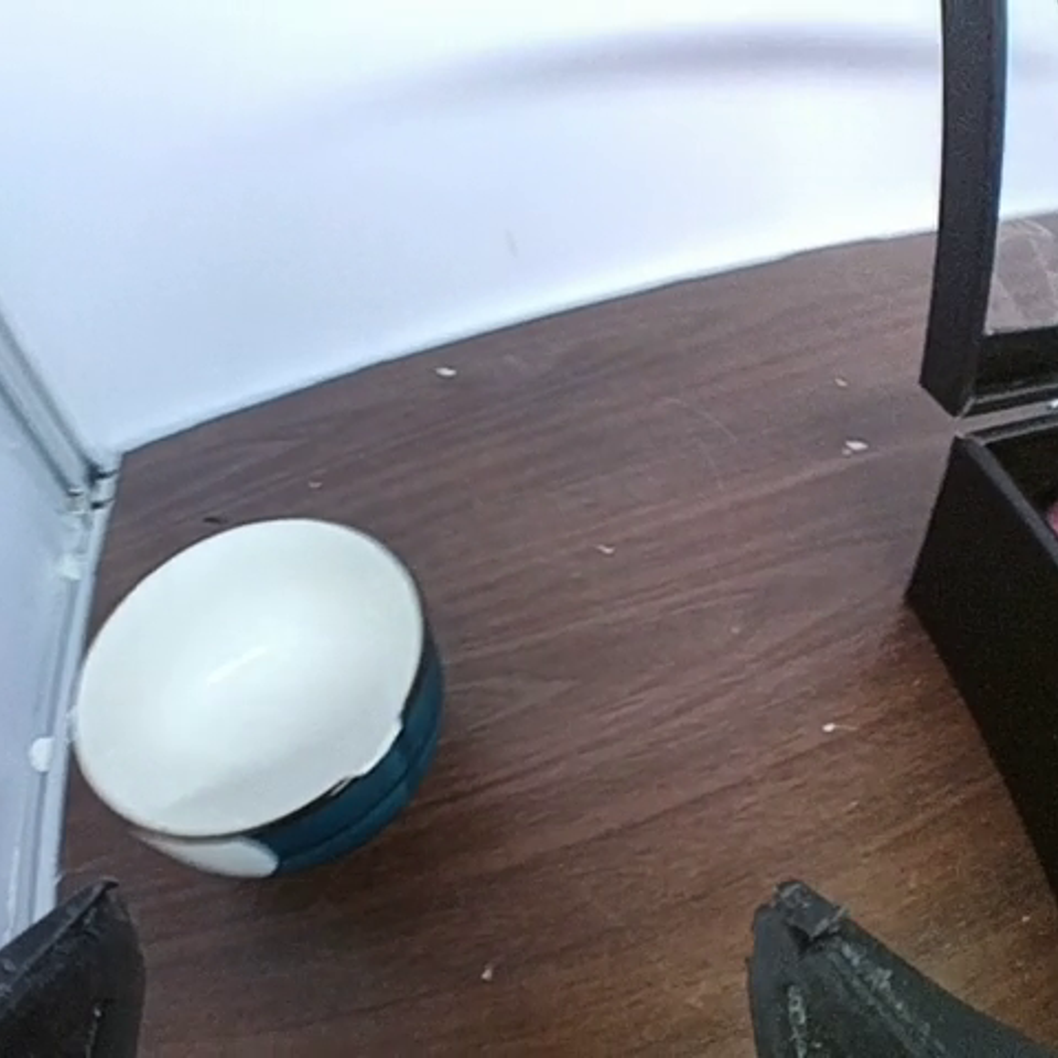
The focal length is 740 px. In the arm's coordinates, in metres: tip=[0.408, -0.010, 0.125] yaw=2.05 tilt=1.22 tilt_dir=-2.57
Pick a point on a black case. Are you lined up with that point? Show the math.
Black case: pixel (1028, 640)
Spot straight below the gripper: (541, 1035)
Gap right in the image ≈ 0.150 m
Gap up in the image ≈ 0.069 m
Image right, in the arm's axes = (cos(yaw), sin(yaw)) = (cos(2.05), sin(2.05)) = (-0.461, 0.887)
Image up, in the arm's axes = (-sin(yaw), cos(yaw)) = (-0.887, -0.461)
Move = gap right × image right + gap up × image up = 0.150 × (-0.461, 0.887) + 0.069 × (-0.887, -0.461) = (-0.130, 0.101) m
New position = tip + move = (0.408, -0.010) + (-0.130, 0.101) = (0.278, 0.091) m
Distance to move = √((-0.130)² + 0.101²) = 0.165 m
Lined up (within 0.02 m)? 0.165 ≥ 0.02, so no
